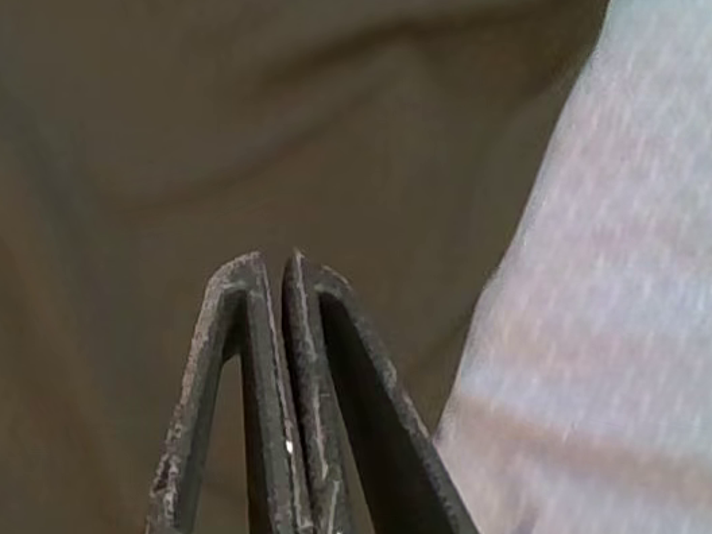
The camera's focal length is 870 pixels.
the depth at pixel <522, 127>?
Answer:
Depth: 0.244m.
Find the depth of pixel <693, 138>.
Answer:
Approximately 0.240m.
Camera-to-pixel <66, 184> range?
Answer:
It's about 0.252m away.
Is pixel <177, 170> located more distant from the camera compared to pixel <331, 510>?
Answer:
Yes
